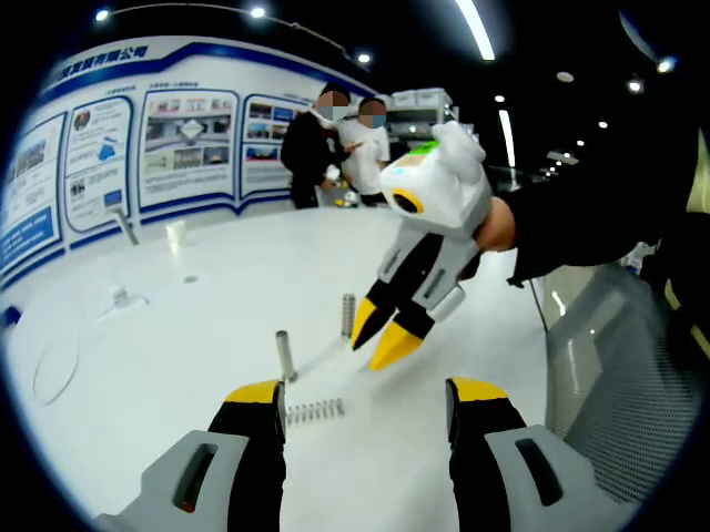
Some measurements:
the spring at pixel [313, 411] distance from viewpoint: 180 mm
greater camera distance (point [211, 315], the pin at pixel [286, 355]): point [211, 315]
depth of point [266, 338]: 269 mm
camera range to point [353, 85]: 2542 mm
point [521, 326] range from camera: 309 mm
